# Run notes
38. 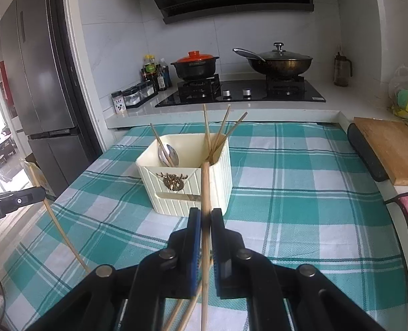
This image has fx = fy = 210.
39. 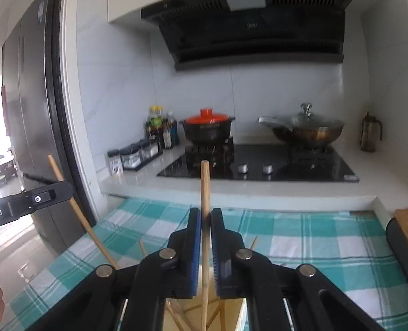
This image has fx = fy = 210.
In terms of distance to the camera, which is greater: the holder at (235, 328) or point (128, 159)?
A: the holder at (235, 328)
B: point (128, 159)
B

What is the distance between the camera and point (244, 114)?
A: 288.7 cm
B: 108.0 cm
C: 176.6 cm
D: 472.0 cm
B

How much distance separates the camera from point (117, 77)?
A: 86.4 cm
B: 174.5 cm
A

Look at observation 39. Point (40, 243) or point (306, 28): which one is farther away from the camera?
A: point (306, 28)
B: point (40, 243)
B

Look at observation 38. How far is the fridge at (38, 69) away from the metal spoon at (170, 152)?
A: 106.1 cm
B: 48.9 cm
A

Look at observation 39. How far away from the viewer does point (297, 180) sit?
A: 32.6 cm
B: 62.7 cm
B

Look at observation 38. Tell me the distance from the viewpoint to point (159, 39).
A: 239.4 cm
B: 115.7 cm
B

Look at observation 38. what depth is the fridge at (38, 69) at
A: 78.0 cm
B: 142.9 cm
A

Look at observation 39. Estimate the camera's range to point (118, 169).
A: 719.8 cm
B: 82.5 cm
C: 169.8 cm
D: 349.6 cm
B

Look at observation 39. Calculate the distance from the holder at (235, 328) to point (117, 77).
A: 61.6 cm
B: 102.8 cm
B

